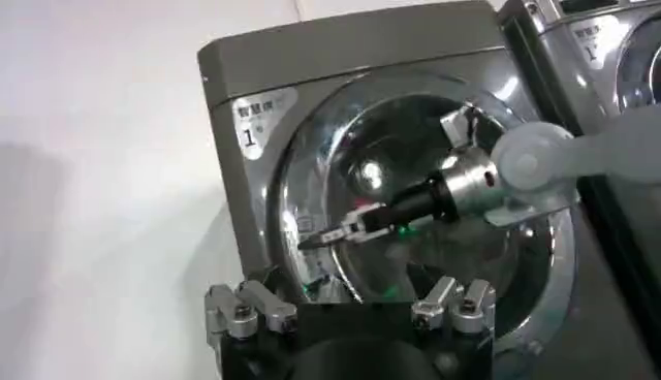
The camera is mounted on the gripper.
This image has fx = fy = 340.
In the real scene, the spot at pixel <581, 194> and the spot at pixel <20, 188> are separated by 174 centimeters, point to point.
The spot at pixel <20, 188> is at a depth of 122 centimeters.
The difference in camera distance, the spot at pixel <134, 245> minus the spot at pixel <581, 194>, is 49 centimeters.
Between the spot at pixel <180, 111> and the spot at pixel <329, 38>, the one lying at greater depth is the spot at pixel <180, 111>.
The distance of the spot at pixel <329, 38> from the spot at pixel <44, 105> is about 128 centimeters.
